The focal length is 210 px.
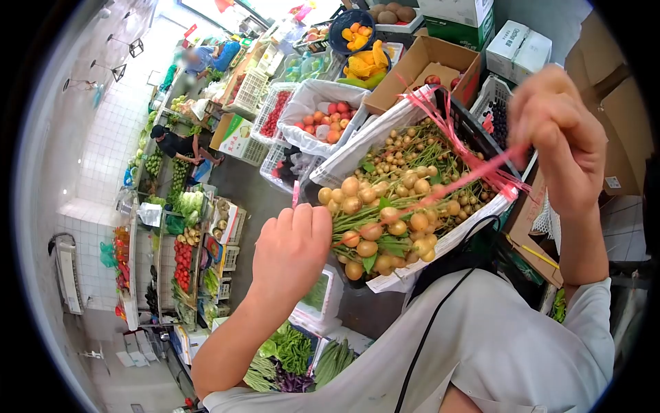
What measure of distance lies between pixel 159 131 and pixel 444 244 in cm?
326.2

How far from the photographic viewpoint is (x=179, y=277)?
7.130 feet

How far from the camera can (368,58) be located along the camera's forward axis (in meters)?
1.002

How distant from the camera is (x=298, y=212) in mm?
242

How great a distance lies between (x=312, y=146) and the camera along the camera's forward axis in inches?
37.46

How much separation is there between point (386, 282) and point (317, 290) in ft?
4.218

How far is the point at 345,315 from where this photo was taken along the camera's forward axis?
5.156 feet

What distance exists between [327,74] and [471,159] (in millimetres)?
1162

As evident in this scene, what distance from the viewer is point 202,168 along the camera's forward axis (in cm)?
331.6

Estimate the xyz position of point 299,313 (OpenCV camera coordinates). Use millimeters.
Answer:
(-312, 878, 1581)

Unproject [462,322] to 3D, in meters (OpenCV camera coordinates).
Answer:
(0.187, 0.172, 0.241)

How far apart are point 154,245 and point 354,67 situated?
2810 millimetres

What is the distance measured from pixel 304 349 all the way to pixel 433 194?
139.6cm

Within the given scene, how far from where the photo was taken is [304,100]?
3.728 feet

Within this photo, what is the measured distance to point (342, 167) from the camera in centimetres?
57.9

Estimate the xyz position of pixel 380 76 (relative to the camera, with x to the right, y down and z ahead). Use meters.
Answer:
(0.249, -0.766, 1.050)

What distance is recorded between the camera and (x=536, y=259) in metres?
0.529
